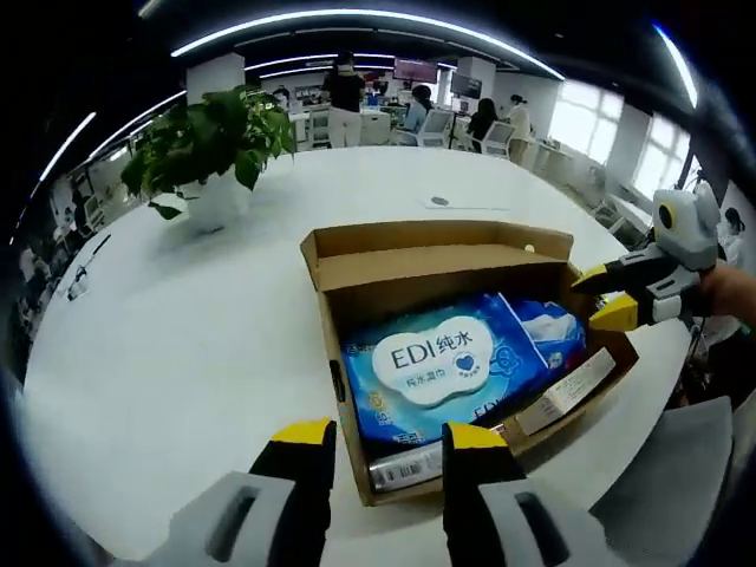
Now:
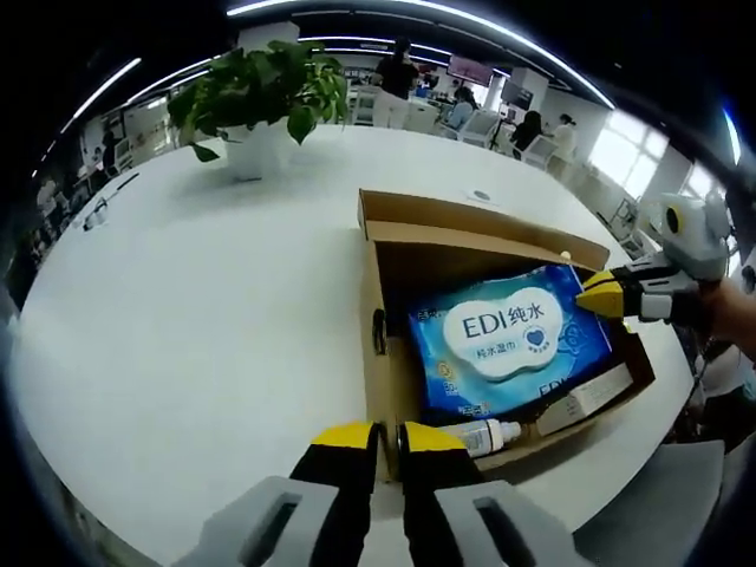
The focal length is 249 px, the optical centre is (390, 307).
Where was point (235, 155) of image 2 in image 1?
[195, 209]
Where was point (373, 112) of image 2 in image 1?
[328, 130]
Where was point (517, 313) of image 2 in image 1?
moved
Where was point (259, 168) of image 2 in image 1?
[220, 217]
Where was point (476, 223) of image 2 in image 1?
[433, 236]
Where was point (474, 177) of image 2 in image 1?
[432, 182]
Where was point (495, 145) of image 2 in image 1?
[454, 139]
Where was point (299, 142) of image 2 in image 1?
[250, 188]
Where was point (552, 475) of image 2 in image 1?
[544, 471]
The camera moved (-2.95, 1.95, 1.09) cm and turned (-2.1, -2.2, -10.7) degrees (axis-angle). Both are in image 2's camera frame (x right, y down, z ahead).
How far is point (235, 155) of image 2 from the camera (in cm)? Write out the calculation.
In image 1: (195, 209)
Lens distortion: too large to triangulate
Estimated depth ≈ 34.0 cm
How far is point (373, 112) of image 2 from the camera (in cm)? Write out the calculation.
In image 1: (328, 130)
Lens distortion: too large to triangulate
Estimated depth ≈ 205.0 cm
